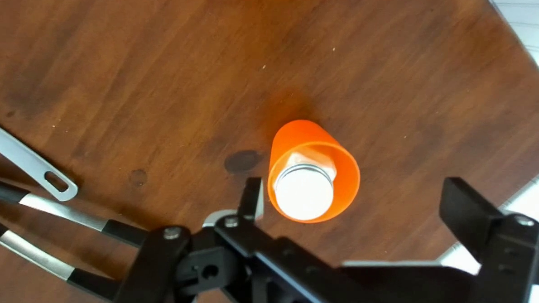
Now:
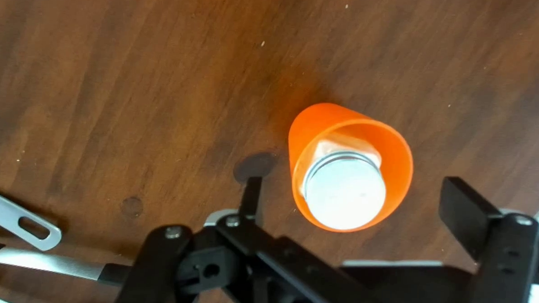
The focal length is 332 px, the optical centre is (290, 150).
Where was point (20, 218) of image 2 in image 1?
[46, 172]
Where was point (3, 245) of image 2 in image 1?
[28, 192]
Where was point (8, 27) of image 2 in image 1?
[67, 24]
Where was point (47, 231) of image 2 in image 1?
[66, 185]
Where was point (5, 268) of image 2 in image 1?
[25, 209]
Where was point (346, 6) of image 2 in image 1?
[333, 49]
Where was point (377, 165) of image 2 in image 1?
[331, 178]
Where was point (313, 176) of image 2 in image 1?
[283, 177]
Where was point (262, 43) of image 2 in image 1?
[263, 66]
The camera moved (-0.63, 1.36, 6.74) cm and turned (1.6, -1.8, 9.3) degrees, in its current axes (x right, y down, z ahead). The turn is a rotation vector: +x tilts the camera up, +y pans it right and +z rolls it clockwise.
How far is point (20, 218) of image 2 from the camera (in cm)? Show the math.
In image 1: (46, 172)
Lens distortion: small
Corrected for the turn = (46, 172) rotated by (-1.6, 1.8, -9.3) degrees = (68, 218)
Disparity in x = 68 - 20 = 48 px
Pixels from centre = 68 - 290 = -222 px
Depth = (focal length * move right - pixels from centre * move ahead) / disparity = (332 * (-0.63) - (-222) * 6.74) / 48 = (-209.16 - (-1496.28)) / 48 = 1287.12 / 48 = 26.8 cm
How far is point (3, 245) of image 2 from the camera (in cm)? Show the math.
In image 1: (28, 192)
Lens distortion: small
Corrected for the turn = (28, 192) rotated by (-1.6, 1.8, -9.3) degrees = (54, 241)
Disparity in x = 54 - 3 = 51 px
Pixels from centre = 54 - 290 = -236 px
Depth = (focal length * move right - pixels from centre * move ahead) / disparity = (332 * (-0.63) - (-236) * 6.74) / 51 = (-209.16 - (-1590.64)) / 51 = 1381.48 / 51 = 27.1 cm
